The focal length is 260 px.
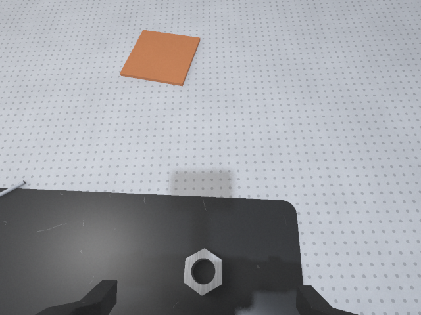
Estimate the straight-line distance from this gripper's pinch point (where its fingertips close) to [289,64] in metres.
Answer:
0.299

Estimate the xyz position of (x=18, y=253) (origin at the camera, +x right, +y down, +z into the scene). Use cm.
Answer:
(-18.6, 9.3, 24.6)

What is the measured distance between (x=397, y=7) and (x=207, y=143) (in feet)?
1.187

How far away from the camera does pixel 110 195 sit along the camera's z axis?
26.8 centimetres

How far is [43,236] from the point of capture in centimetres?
25.2

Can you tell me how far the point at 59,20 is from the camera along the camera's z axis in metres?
0.404

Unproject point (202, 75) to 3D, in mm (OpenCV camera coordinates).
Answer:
(-11, -109, 338)

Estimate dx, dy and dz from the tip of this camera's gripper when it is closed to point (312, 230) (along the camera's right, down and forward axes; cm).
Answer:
(10.0, -1.1, 9.2)

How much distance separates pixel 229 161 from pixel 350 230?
0.446 ft

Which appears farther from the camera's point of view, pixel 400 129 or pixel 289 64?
pixel 289 64

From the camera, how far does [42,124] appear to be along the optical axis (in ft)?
1.033

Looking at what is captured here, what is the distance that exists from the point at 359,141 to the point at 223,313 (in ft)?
0.744

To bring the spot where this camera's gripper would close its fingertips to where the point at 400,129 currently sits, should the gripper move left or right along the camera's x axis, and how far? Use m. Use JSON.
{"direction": "right", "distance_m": 0.218}

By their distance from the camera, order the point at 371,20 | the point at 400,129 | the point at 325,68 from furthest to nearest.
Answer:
the point at 371,20, the point at 325,68, the point at 400,129

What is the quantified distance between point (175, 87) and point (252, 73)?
0.103m

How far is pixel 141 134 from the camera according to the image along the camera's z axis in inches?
11.87

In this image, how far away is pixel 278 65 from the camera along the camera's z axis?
1.115 feet

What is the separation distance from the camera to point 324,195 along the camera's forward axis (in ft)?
0.850

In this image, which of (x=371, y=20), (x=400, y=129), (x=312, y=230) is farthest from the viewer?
(x=371, y=20)

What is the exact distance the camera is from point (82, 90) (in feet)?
1.102

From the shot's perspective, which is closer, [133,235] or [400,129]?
[133,235]

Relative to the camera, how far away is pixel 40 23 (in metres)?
0.402

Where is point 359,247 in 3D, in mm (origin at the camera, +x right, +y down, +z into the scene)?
(138, 84, 236)

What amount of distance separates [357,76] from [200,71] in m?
0.201

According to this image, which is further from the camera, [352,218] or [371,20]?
[371,20]

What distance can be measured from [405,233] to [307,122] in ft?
0.473
